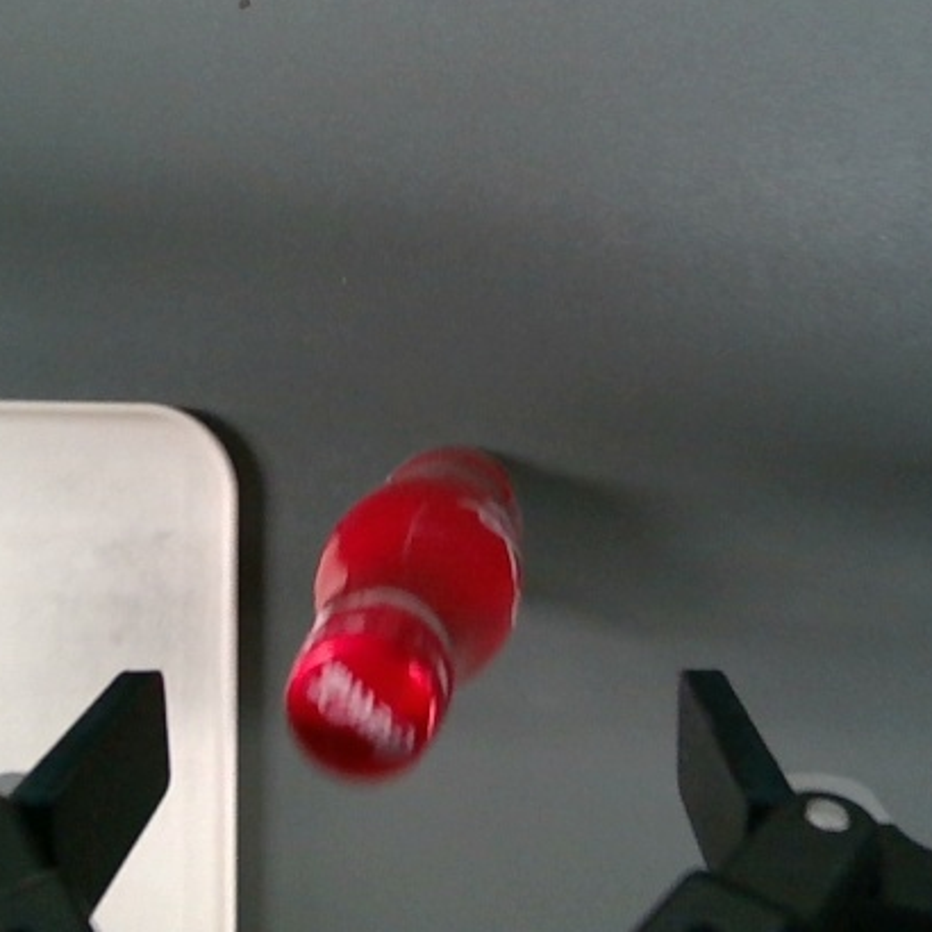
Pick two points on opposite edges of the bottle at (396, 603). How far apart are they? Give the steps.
Physical size: about 4.8 cm
Opposite edges: (322, 548), (482, 668)
Size in the image = sqrt((482 - 322)^2 + (668 - 548)^2) = 200 px
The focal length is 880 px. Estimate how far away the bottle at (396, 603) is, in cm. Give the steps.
Depth = focal length * physical size / size in the image = 880 * 4.8 / 200 = 21.1 cm
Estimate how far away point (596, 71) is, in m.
0.323
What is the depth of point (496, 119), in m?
0.324
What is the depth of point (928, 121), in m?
0.318
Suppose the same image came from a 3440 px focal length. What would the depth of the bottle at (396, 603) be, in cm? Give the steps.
Depth = focal length * physical size / size in the image = 3440 * 4.8 / 200 = 82.6 cm
